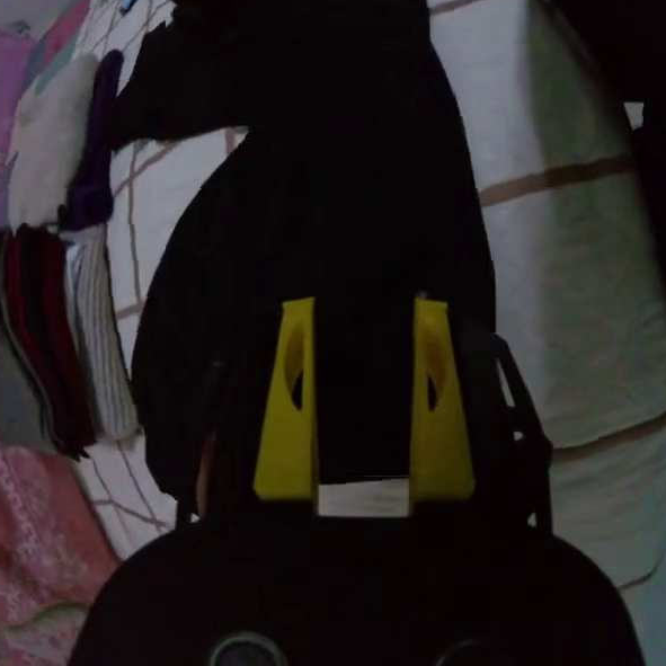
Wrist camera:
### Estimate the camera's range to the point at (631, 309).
Maybe 15.5 cm.

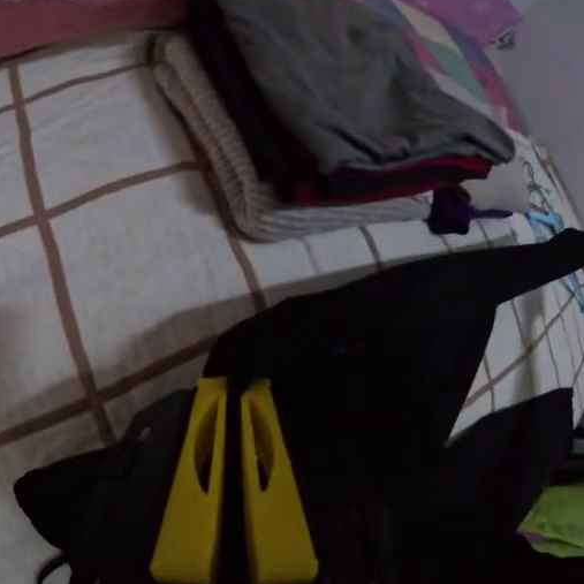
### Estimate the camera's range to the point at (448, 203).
Maybe 49.3 cm.

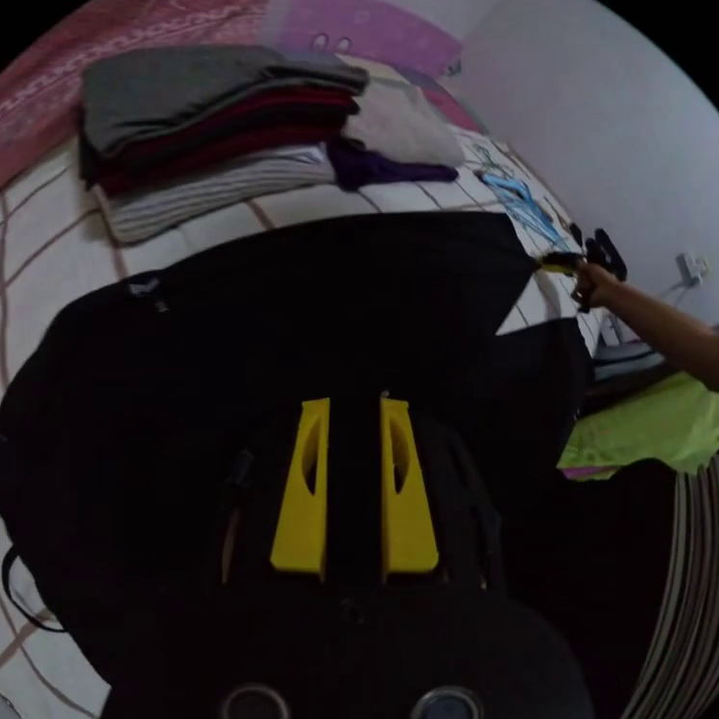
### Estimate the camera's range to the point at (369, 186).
Maybe 44.2 cm.

